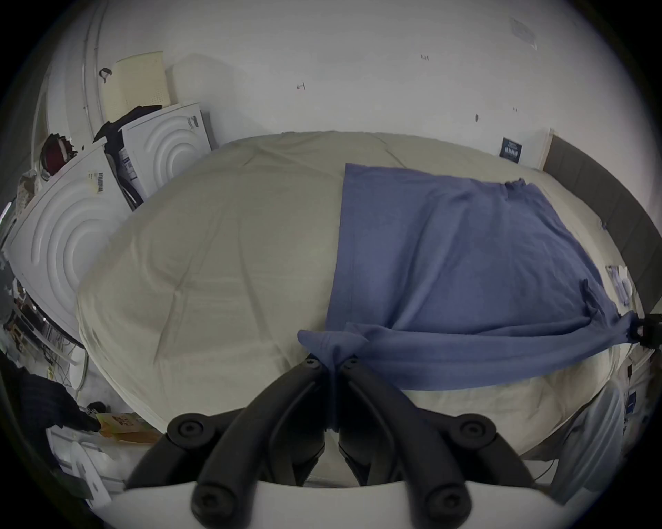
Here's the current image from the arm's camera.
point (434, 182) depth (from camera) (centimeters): 33.1
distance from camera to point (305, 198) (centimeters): 32.7
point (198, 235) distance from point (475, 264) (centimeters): 41.9
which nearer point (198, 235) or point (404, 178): point (198, 235)
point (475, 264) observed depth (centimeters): 20.3
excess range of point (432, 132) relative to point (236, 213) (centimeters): 49.7
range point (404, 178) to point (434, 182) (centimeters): 6.3
